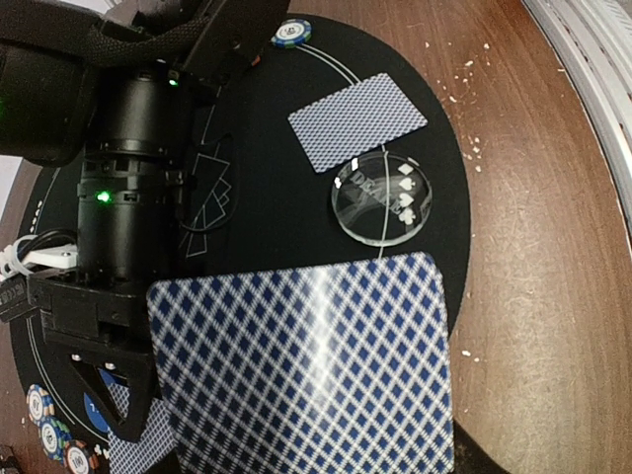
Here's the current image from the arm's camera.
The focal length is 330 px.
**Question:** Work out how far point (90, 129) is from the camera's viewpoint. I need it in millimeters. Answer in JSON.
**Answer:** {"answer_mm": 121}

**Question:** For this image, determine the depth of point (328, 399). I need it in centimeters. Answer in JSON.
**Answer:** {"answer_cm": 5.7}

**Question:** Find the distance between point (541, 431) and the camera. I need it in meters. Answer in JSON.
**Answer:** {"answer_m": 0.138}

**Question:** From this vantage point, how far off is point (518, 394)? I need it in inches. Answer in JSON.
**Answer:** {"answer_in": 5.9}

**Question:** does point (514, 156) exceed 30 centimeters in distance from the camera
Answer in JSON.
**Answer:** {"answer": false}

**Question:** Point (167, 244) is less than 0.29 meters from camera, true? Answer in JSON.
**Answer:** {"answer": true}

